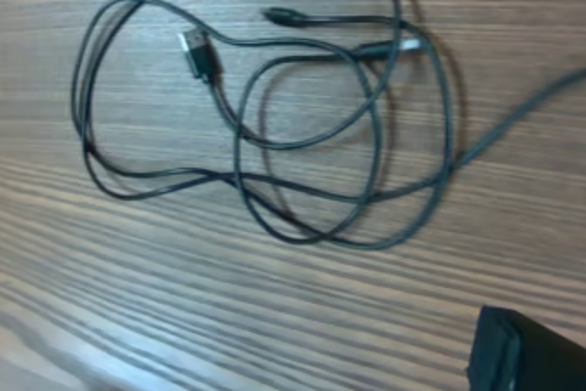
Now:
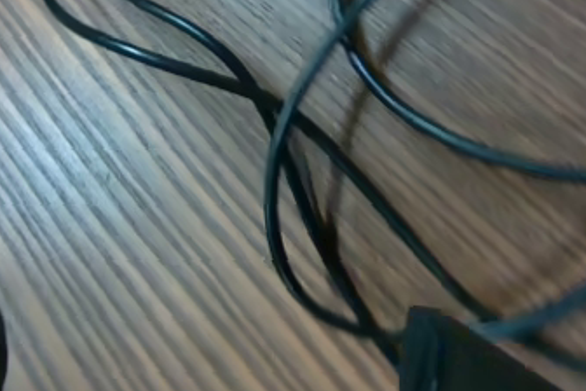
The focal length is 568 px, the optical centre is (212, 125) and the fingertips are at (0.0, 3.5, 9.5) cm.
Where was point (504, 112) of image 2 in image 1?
[314, 124]
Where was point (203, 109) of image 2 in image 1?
[207, 201]
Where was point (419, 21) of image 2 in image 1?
[265, 113]
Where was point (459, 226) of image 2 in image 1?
[329, 175]
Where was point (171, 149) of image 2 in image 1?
[206, 229]
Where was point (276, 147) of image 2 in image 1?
[242, 191]
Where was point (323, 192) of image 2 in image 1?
[275, 198]
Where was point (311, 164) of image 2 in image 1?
[262, 190]
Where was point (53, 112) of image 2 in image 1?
[142, 254]
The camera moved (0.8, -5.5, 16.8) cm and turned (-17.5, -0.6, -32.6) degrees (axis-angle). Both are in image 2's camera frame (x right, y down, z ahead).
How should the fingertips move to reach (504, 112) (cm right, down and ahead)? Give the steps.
Match in image 1: (314, 124)
Lens distortion: small
With the camera's turn undone = (314, 124) rotated by (17.5, 0.6, 32.6) degrees = (356, 15)
Disparity in x = 356 − 504 = -148 px
Pixels from centre = 356 − 212 = 144 px
Depth = (focal length × move right − pixels from centre × move ahead) / disparity = (568 × 0.8 − 144 × 16.8) / (-148) = (454.4 − 2419.2) / (-148) = -1964.8 / (-148) = 13.3 cm
Right of the camera = (x − centre x) × depth / focal length = (504 − 212) × 13.3 / 568 = 6.8 cm
Down from the camera = (y − centre y) × depth / focal length = (112 − 125) × 13.3 / 568 = -0.3 cm
From the fingertips = (right, down, depth) − fingertips = (6.8, -0.3, 13.3) − (0.0, 3.5, 9.5) = (6.8, -3.8, 3.8) cm
Would closing now pinch that exact spot? no
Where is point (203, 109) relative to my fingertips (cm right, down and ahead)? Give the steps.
Match in image 1: (207, 201)
Lens distortion: small
With the camera's turn undone = (207, 201) rotated by (17.5, 0.6, 32.6) degrees = (221, 22)
Disparity in y = 22 − 109 = -87 px
Pixels from centre = 22 − 125 = -103 px
Depth = (focal length × move down − pixels from centre × move ahead) / disparity = (568 × (-5.5) − (-103) × 16.8) / (-87) = (-3124 − (-1730.4)) / (-87) = -1393.6 / (-87) = 16.0 cm
Right of the camera = (x − centre x) × depth / focal length = (203 − 212) × 16.0 / 568 = -0.3 cm
Down from the camera = (y − centre y) × depth / focal length = (109 − 125) × 16.0 / 568 = -0.5 cm
From the fingertips = (right, down, depth) − fingertips = (-0.3, -0.5, 16.0) − (0.0, 3.5, 9.5) = (-0.3, -4.0, 6.5) cm
Would closing now pinch that exact spot? no
